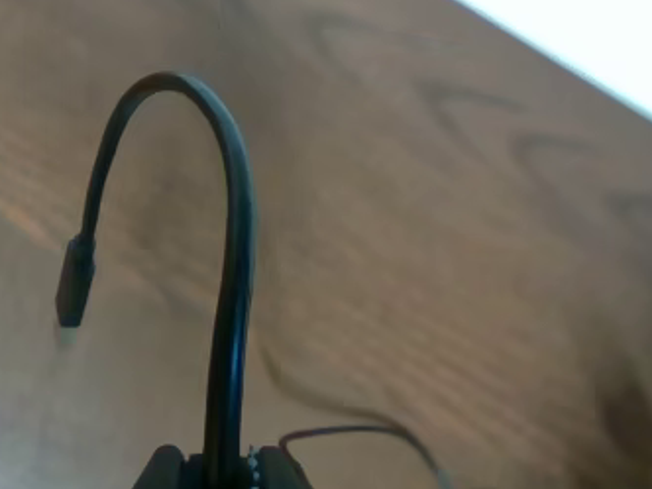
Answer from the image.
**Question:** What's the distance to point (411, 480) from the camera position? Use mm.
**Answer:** 459 millimeters

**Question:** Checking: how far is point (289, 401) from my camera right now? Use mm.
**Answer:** 433 millimeters

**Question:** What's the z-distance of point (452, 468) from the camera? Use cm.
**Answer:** 48 centimeters

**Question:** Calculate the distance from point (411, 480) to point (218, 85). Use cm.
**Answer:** 31 centimeters

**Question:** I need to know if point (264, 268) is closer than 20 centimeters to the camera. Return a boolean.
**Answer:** False

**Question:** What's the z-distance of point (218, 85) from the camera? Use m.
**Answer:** 0.46 meters

